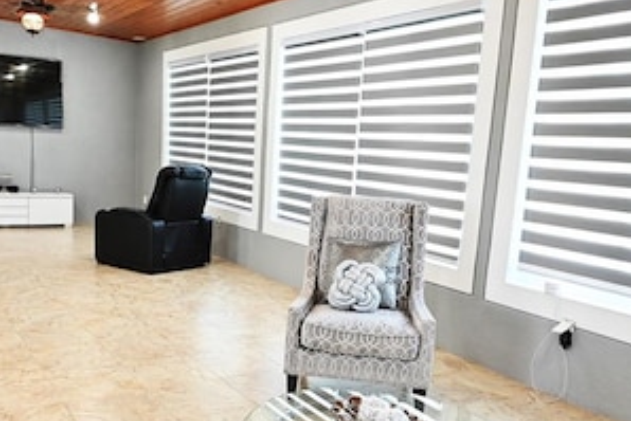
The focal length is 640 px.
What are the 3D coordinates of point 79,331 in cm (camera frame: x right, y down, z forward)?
(-158, 81, 416)

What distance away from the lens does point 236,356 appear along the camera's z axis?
3893mm

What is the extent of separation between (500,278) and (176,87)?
5.42 metres

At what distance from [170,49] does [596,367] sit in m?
6.37

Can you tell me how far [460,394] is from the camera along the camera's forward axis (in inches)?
137

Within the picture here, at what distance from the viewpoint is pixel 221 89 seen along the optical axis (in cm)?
703

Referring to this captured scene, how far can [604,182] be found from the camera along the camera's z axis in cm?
341

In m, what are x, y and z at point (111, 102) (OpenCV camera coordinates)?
(-2.88, -1.49, 9.00)

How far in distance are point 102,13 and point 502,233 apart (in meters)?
5.25

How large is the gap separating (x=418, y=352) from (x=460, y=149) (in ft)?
5.29

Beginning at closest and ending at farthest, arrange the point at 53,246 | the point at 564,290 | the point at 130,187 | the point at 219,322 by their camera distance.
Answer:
the point at 564,290 → the point at 219,322 → the point at 53,246 → the point at 130,187

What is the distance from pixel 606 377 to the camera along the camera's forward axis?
10.9ft

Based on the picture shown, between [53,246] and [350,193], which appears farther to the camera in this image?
[53,246]

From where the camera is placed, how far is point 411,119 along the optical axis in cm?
460

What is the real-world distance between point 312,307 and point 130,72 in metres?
6.74

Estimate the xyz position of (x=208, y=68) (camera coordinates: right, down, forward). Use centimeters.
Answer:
(-121, -157, 729)

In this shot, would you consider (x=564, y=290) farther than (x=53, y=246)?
No

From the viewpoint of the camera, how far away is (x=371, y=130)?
4.98 meters

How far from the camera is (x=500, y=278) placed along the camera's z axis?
3.87 meters

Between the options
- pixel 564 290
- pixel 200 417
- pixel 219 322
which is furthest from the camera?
pixel 219 322

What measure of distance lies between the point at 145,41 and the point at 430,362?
7.15m

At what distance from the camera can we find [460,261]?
412cm
